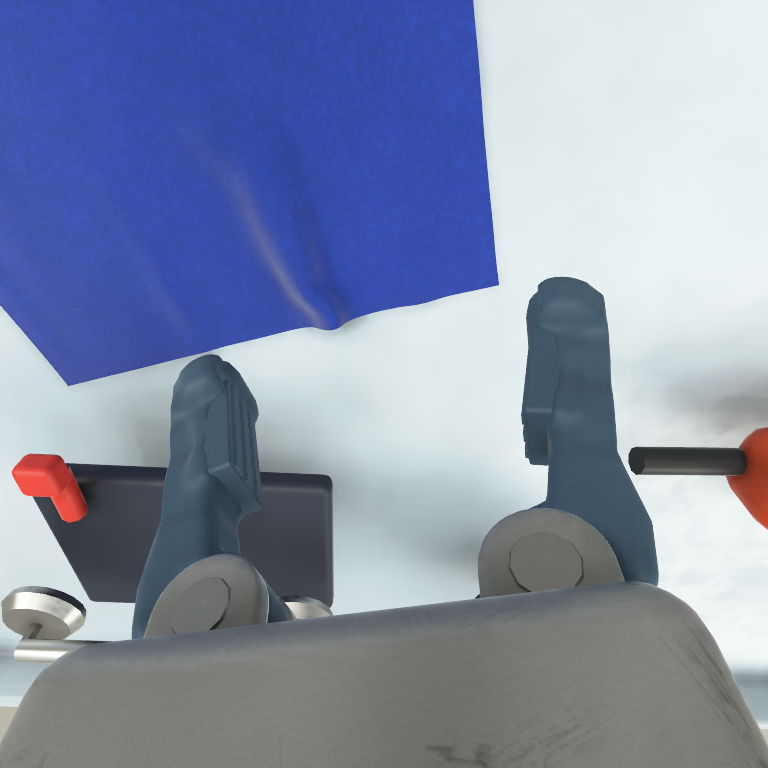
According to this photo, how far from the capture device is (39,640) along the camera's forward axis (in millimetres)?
229

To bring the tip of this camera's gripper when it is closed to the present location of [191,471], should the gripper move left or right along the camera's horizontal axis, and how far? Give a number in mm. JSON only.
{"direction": "left", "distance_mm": 38}

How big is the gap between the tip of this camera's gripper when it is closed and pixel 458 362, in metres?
0.167

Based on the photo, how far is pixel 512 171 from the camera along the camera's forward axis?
0.221m

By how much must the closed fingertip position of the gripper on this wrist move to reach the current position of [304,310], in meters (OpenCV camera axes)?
(-0.043, -0.032, 0.135)

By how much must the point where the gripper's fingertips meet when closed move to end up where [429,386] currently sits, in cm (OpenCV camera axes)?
(2.9, 1.0, 17.1)

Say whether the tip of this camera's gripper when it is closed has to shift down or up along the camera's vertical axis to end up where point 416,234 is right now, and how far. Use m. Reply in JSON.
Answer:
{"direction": "up", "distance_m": 0.067}

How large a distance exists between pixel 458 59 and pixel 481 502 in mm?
279

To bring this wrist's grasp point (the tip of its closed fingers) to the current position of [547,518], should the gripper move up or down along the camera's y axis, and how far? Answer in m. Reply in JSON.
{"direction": "down", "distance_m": 0.028}

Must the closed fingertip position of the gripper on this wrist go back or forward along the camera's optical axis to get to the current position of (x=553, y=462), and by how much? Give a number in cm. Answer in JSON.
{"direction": "back", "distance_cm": 4.6}

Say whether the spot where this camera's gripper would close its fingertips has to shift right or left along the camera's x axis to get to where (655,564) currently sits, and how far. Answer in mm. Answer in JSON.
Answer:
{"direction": "right", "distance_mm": 36}

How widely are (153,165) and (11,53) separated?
0.063 m

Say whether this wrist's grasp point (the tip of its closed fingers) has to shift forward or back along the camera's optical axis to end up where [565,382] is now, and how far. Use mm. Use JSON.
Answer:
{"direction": "back", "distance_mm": 36}

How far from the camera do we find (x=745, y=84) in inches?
7.91

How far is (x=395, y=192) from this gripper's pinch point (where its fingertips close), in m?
0.133

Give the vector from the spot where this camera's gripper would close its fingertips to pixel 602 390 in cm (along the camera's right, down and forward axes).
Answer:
(4.0, 1.0, -3.8)

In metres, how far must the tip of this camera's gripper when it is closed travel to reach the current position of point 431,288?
0.139

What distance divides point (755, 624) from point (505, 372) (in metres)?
0.410

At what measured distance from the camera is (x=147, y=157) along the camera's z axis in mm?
218

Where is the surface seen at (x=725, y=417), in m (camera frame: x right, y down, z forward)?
(0.222, 0.022, 0.307)
